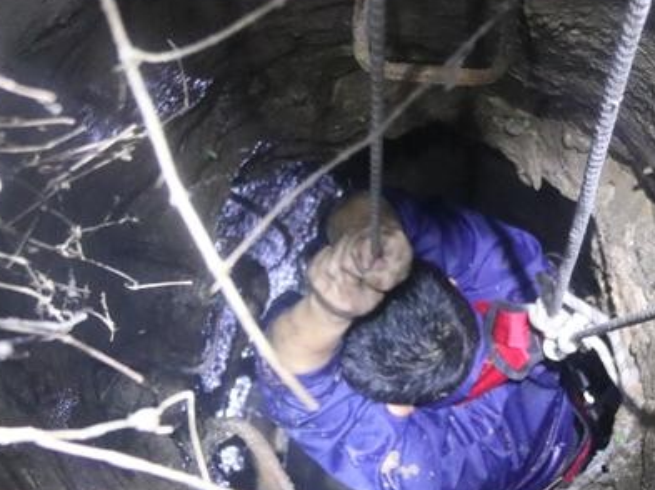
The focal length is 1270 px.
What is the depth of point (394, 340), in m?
2.126
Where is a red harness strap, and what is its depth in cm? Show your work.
Pixel: (519, 367)
Edge pixels: (475, 302), (587, 462)
Apparent size = √((587 − 475)² + (462 − 302)²) = 195 px
Real size ≈ 31.5 cm
Distance from the camera = focal length × real size / apparent size = 1270 × 31.5 / 195 = 205.2 cm
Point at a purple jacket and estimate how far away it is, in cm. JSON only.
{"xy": [452, 429], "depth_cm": 203.1}
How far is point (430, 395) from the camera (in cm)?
208.6
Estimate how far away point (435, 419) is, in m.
2.047
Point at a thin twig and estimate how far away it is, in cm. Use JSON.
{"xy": [134, 79], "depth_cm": 102.5}
